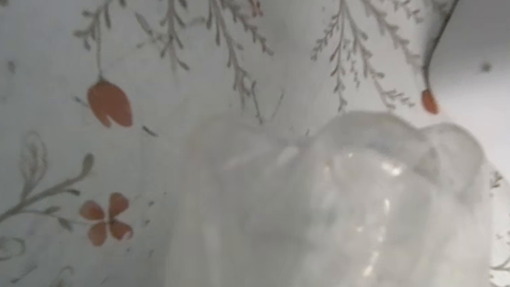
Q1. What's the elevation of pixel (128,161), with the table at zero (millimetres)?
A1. roughly 0 mm

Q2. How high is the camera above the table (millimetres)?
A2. roughly 121 mm

